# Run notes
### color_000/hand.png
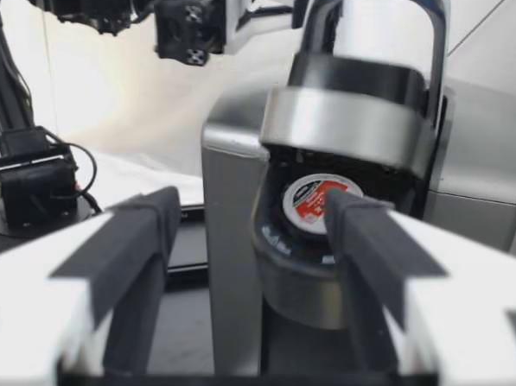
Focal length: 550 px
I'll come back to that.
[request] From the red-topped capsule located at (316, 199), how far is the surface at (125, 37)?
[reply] In the real scene, the red-topped capsule located at (316, 199) and the surface at (125, 37) are separated by 77.9 centimeters, point to point.
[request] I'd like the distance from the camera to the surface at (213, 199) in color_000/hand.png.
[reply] The distance from the camera to the surface at (213, 199) in color_000/hand.png comes out to 44.1 centimeters.
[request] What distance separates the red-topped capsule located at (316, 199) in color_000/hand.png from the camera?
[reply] The z-distance from the camera to the red-topped capsule located at (316, 199) in color_000/hand.png is 31.3 centimeters.
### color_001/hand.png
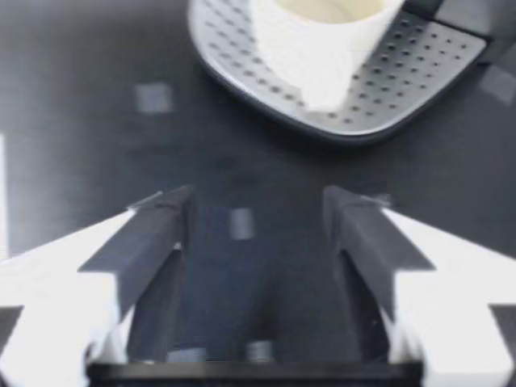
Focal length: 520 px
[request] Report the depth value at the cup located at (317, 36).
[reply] The distance between the lens and the cup located at (317, 36) is 22.4 centimeters.
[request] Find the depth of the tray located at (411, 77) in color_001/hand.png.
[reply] Along the camera's viewing axis, the tray located at (411, 77) in color_001/hand.png is 30.5 centimeters out.
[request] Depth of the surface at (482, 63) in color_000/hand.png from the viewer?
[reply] The z-distance from the camera to the surface at (482, 63) in color_000/hand.png is 71.6 centimeters.
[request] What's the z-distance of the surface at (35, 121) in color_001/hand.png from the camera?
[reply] The surface at (35, 121) in color_001/hand.png is at a depth of 33.3 centimeters.
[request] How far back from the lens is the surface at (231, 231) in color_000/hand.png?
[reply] The range from the camera to the surface at (231, 231) in color_000/hand.png is 44.7 centimeters.
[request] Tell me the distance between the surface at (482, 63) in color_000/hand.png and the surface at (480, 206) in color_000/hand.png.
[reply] Taking depth into account, the surface at (482, 63) in color_000/hand.png and the surface at (480, 206) in color_000/hand.png are 41.2 centimeters apart.
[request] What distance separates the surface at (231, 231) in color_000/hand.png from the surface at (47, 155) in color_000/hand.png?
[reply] Measured point to point, the surface at (231, 231) in color_000/hand.png and the surface at (47, 155) in color_000/hand.png are 32.0 centimeters apart.
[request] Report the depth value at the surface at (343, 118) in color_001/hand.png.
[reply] The surface at (343, 118) in color_001/hand.png appears at a camera distance of 30.0 centimeters.
